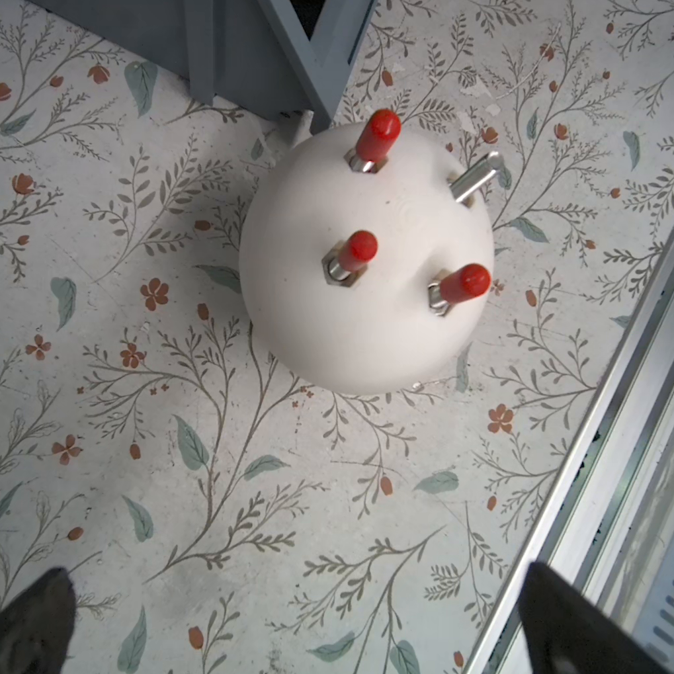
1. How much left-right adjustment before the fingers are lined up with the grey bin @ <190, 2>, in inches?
Left by 1.8 inches.
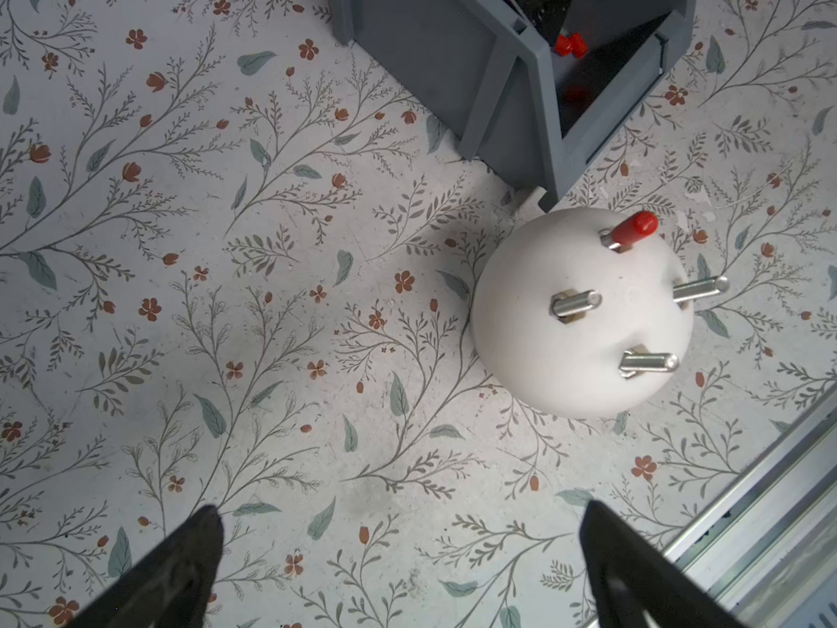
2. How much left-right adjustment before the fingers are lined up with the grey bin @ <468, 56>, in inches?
Right by 1.8 inches.
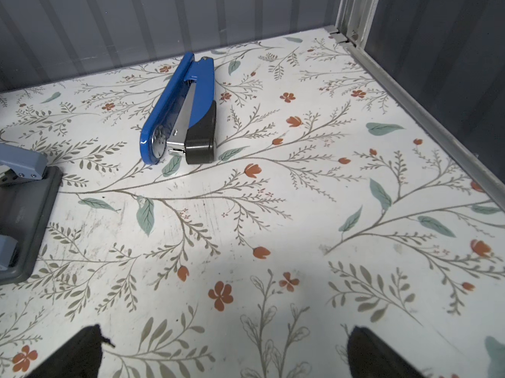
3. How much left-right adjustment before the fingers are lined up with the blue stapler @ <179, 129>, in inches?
Left by 1.8 inches.
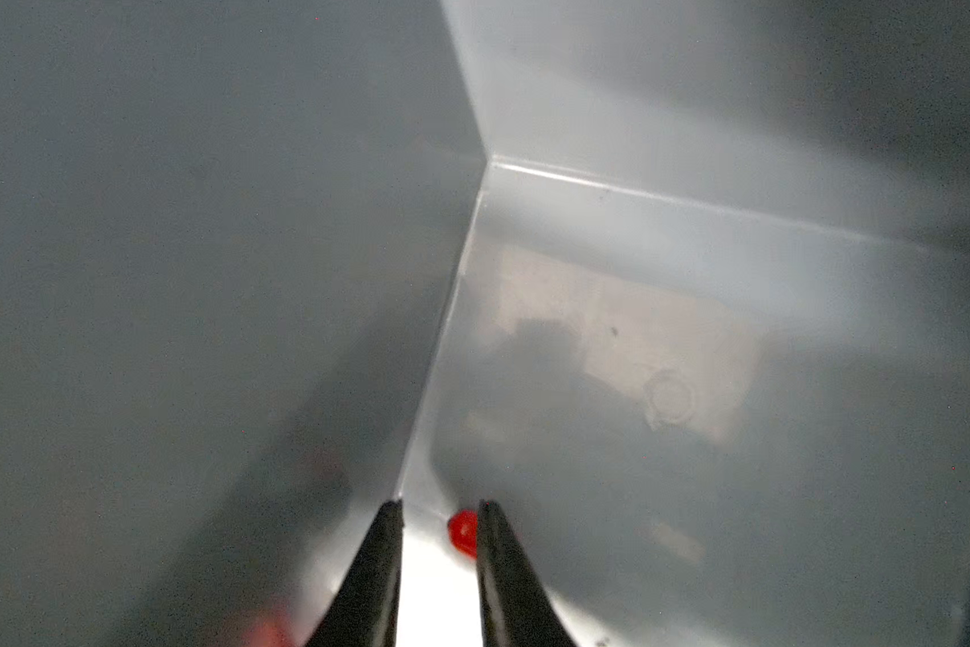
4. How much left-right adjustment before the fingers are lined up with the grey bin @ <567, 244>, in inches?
Right by 1.4 inches.
